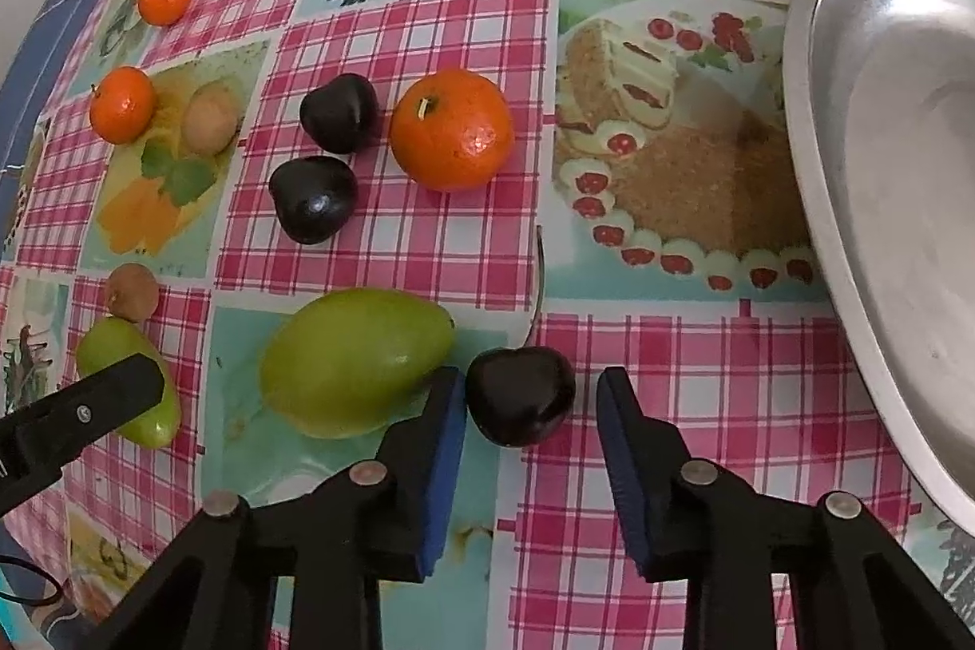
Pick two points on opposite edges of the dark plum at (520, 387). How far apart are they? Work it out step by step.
Real size ≈ 2.5 cm
Endpoints: (518, 348), (524, 447)
Apparent size = √((524 − 518)² + (447 − 348)²) = 99 px
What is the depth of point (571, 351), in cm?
13.1
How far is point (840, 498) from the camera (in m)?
0.065
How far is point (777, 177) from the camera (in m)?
0.134
